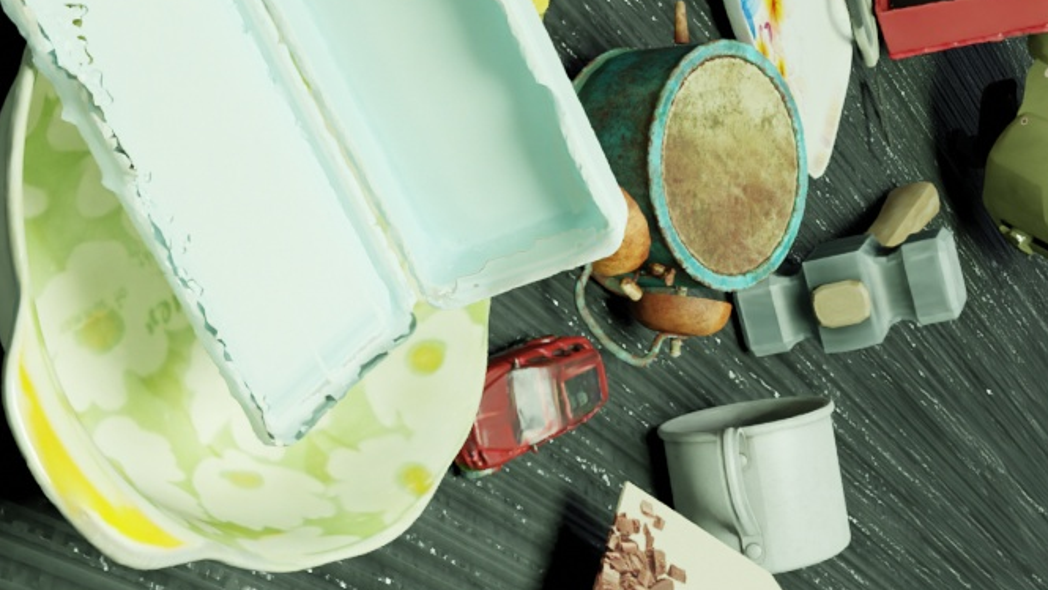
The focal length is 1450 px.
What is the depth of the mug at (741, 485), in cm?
66.9
